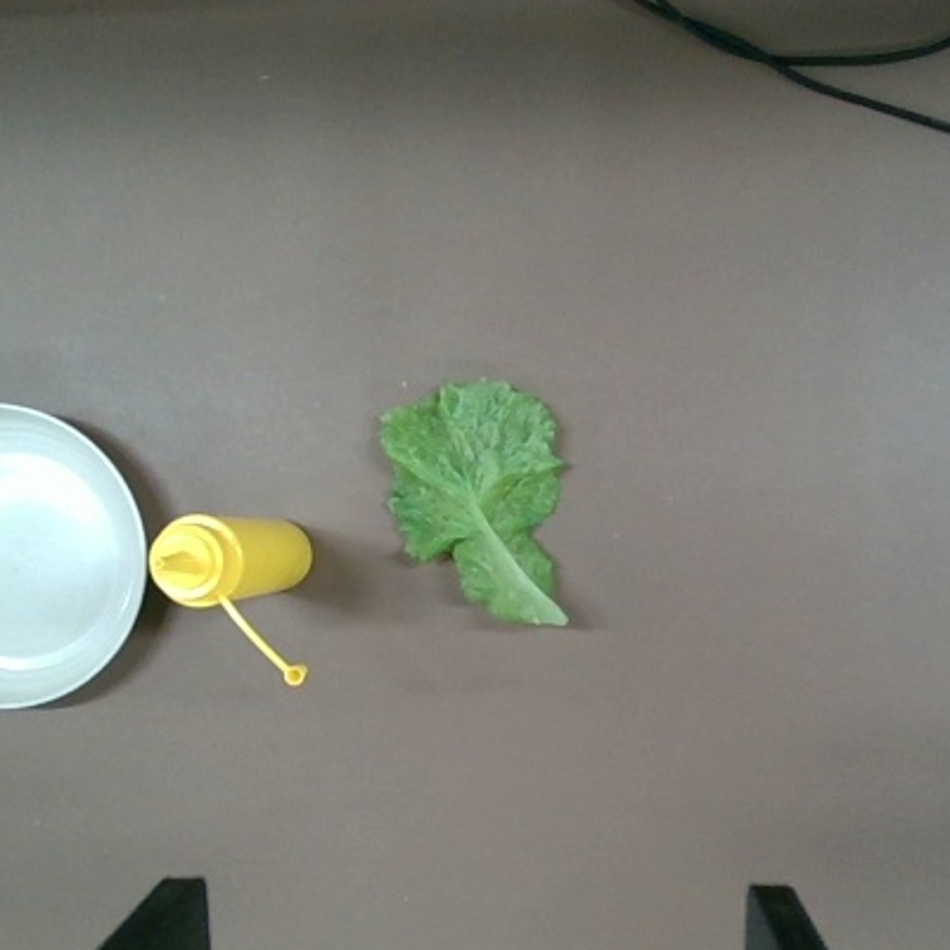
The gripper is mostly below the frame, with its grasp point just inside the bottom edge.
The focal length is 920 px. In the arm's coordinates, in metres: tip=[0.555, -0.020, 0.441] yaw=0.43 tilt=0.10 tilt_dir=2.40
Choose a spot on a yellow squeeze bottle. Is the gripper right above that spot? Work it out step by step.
Yellow squeeze bottle: at (212, 557)
Going straight down, the gripper lands at: (549, 645)
Gap right in the image ≈ -0.148 m
Gap up in the image ≈ 0.062 m
Image right, in the arm's axes = (cos(yaw), sin(yaw)) = (cos(0.43), sin(0.43)) = (0.909, 0.417)
Image up, in the arm's axes = (-sin(yaw), cos(yaw)) = (-0.417, 0.909)
Move = gap right × image right + gap up × image up = -0.148 × (0.909, 0.417) + 0.062 × (-0.417, 0.909) = (-0.160, -0.005) m
Target = tip + move = (0.555, -0.020) + (-0.160, -0.005) = (0.395, -0.025) m
Length of the move = √((-0.160)² + (-0.005)²) = 0.160 m
Lined up (within 0.02 m)? 0.160 ≥ 0.02, so no
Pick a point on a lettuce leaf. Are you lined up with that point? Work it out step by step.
Lettuce leaf: at (475, 460)
Going straight down, the gripper lands at: (549, 645)
Gap right in the image ≈ -0.045 m
Gap up in the image ≈ 0.120 m
Image right, in the arm's axes = (cos(yaw), sin(yaw)) = (cos(0.43), sin(0.43)) = (0.909, 0.417)
Image up, in the arm's axes = (-sin(yaw), cos(yaw)) = (-0.417, 0.909)
Move = gap right × image right + gap up × image up = -0.045 × (0.909, 0.417) + 0.120 × (-0.417, 0.909) = (-0.091, 0.090) m
Target = tip + move = (0.555, -0.020) + (-0.091, 0.090) = (0.464, 0.070) m
Length of the move = √((-0.091)² + 0.090²) = 0.128 m
Lined up (within 0.02 m)? 0.128 ≥ 0.02, so no
